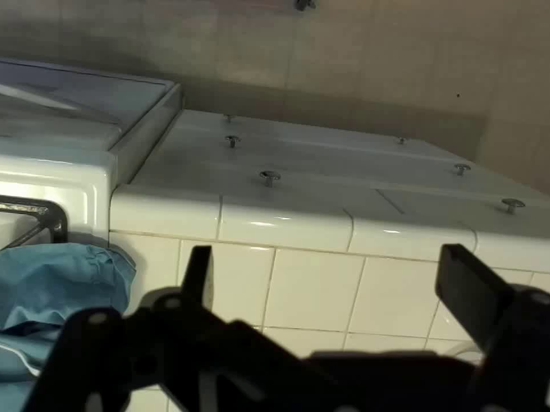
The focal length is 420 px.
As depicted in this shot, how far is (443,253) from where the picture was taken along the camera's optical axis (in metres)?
0.161

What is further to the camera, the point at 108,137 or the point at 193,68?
the point at 193,68

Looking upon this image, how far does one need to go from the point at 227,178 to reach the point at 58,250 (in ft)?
0.750

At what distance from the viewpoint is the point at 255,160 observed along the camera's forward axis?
0.671 meters

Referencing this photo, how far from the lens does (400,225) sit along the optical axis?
509 millimetres

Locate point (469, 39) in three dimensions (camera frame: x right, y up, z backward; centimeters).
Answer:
(47.9, 41.4, -107.6)

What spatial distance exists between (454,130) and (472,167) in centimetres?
33.0

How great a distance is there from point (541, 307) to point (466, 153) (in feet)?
3.855

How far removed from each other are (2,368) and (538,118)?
130.9cm

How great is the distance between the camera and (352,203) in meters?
0.549

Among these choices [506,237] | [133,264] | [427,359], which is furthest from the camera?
[506,237]

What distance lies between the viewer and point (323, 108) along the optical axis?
43.08 inches

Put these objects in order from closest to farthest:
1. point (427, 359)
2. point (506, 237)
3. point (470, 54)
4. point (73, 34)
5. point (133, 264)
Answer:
point (427, 359), point (133, 264), point (506, 237), point (73, 34), point (470, 54)

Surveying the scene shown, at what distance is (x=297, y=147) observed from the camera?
2.626ft

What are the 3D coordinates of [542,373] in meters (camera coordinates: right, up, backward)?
(0.052, -0.033, -0.085)

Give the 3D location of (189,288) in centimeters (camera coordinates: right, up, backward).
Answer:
(-2.5, -2.4, -12.4)

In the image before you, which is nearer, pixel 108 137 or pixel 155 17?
pixel 108 137

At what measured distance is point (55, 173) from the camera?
0.418 metres

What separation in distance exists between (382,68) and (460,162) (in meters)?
0.336

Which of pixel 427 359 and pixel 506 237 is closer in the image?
pixel 427 359

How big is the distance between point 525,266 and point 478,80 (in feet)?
2.405

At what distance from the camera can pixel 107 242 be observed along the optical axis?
0.462 meters

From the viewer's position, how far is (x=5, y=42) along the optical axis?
948 mm
